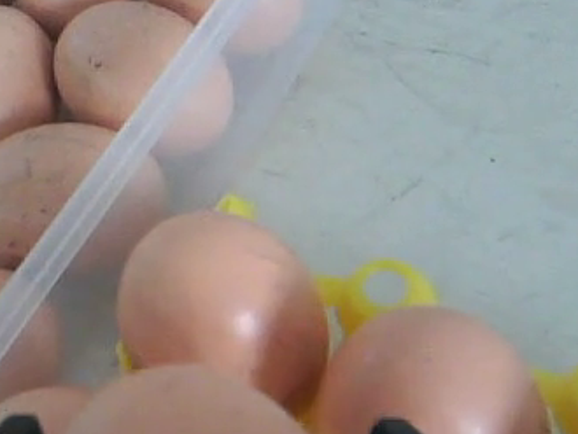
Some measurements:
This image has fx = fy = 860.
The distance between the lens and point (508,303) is 226 mm.
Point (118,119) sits 228 mm from the camera.
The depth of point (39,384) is 193 mm.
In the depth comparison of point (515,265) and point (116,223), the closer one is point (116,223).
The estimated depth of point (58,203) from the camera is 206 mm.
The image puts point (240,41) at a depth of 229 mm.
